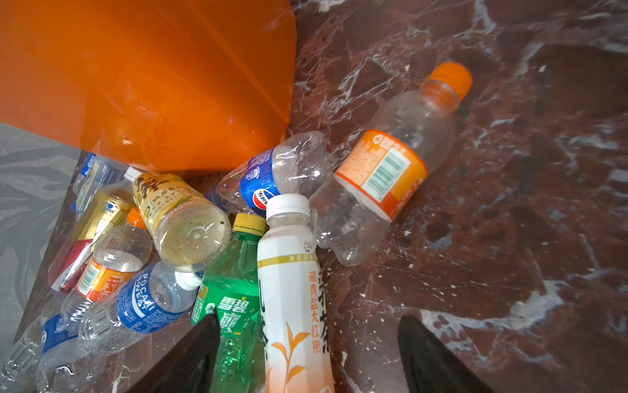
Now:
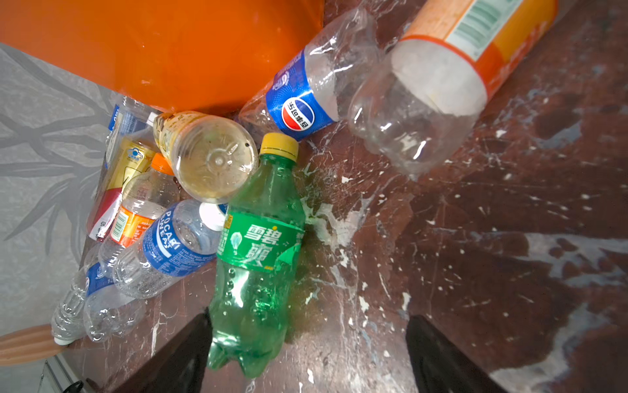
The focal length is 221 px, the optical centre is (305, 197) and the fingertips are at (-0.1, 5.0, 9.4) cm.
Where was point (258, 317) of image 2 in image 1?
[226, 376]
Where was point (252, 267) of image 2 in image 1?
[223, 334]
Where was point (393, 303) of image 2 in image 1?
[335, 360]
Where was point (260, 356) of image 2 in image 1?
out of view
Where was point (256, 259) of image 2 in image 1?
[227, 326]
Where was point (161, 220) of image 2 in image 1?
[137, 281]
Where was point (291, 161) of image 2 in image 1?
[258, 236]
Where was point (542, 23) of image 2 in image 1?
[420, 179]
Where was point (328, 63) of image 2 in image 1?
[289, 170]
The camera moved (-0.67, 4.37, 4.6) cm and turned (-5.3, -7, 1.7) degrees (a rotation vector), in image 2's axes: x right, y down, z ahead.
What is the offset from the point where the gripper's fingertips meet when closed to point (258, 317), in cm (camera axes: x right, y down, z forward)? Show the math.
Same point in image 1: (226, 376)
Lens distortion: small, but non-square pixels can throw off triangulation
Estimated depth ≈ 14.3 cm
Right of the camera ≈ -3.1 cm
Down from the camera ≈ 7.2 cm
From the fingertips = (right, down, depth) − fingertips = (-3.1, 7.2, 14.3) − (-0.1, 5.0, 9.4) = (-3.0, 2.2, 4.9) cm
Between the fingers? no
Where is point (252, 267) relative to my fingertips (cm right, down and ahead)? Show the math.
Same point in image 1: (223, 334)
Lens distortion: small, but non-square pixels can throw off triangulation
Estimated depth ≈ 14.2 cm
Right of the camera ≈ -3.4 cm
Down from the camera ≈ 4.2 cm
From the fingertips = (right, down, depth) − fingertips = (-3.4, 4.2, 14.2) − (-0.1, 5.0, 9.4) = (-3.3, -0.8, 4.8) cm
Between the fingers? no
